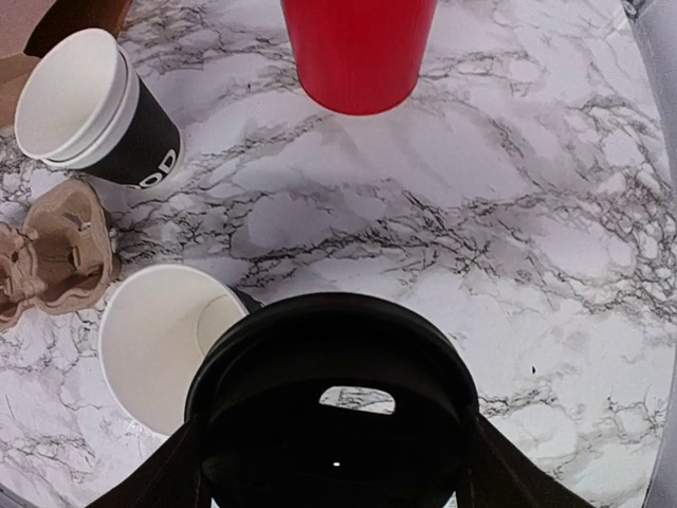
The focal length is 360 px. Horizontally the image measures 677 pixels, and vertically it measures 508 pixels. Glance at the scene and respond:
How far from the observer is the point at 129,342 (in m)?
0.17

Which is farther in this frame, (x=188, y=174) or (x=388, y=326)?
(x=188, y=174)

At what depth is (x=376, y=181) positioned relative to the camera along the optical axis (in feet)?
0.90

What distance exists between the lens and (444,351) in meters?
0.09

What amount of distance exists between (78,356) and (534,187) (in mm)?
425

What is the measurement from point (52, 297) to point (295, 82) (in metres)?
0.28

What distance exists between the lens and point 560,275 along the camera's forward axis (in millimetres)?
257

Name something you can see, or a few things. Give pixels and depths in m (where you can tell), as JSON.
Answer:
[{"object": "cardboard cup carrier", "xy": [52, 254], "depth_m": 0.259}, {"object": "takeout coffee cup", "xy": [169, 350]}]

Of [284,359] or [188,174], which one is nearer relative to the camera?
[284,359]

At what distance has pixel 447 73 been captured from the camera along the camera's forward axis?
0.28 meters

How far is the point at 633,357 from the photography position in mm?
243

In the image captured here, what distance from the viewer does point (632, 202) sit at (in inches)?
10.27

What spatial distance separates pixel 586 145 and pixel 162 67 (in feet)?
1.34

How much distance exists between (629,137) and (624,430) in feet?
0.94

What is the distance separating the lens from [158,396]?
6.78 inches

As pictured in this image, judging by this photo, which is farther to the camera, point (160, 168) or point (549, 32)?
point (549, 32)

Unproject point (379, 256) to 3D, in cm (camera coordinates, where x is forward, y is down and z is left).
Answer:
(26.7, 0.4, -3.6)

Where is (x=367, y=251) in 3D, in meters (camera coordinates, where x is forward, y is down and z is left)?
(0.268, 0.000, -0.028)
